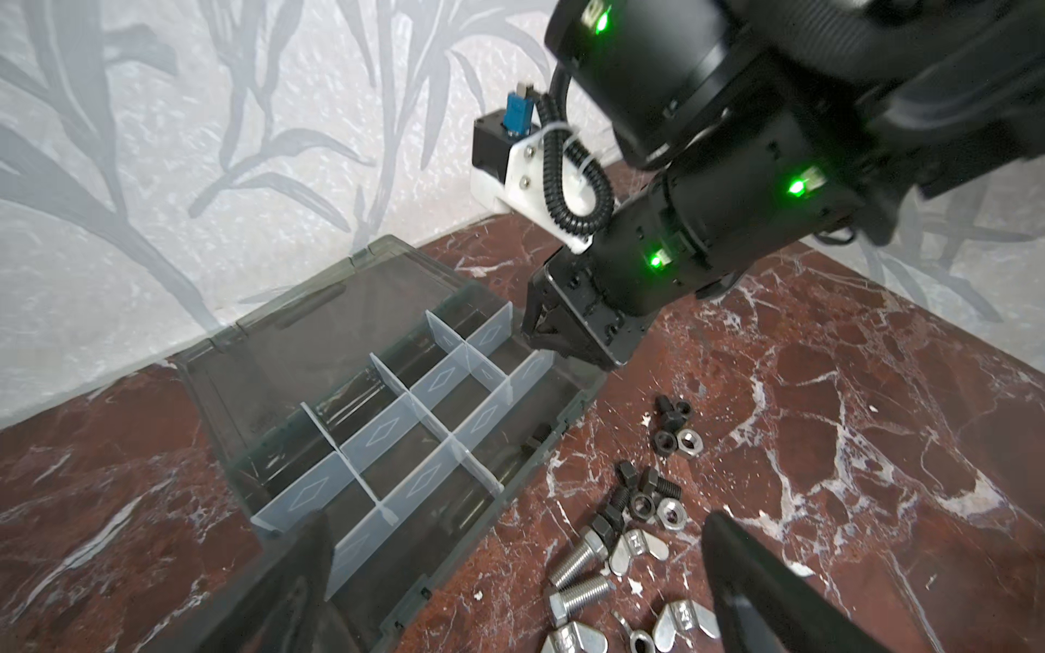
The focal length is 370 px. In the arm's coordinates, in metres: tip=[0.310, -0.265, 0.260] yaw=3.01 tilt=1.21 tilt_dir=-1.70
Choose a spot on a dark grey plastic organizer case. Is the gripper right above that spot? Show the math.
Dark grey plastic organizer case: at (346, 411)
Spot straight below the gripper: (523, 636)
Offset right in the image ≈ -0.184 m
Offset up in the image ≈ 0.175 m
Image right, in the arm's axes = (cos(yaw), sin(yaw)) = (cos(3.01), sin(3.01)) = (-0.991, 0.131)
Image up, in the arm's axes = (-sin(yaw), cos(yaw)) = (-0.131, -0.991)
Move = offset right × image right + offset up × image up = -0.184 × (-0.991, 0.131) + 0.175 × (-0.131, -0.991) = (0.159, -0.198) m
New position = tip + move = (0.310, -0.265) + (0.159, -0.198) = (0.469, -0.463) m
Distance to move = √(0.159² + (-0.198)²) = 0.254 m
Lined up (within 0.02 m)? 0.254 ≥ 0.02, so no
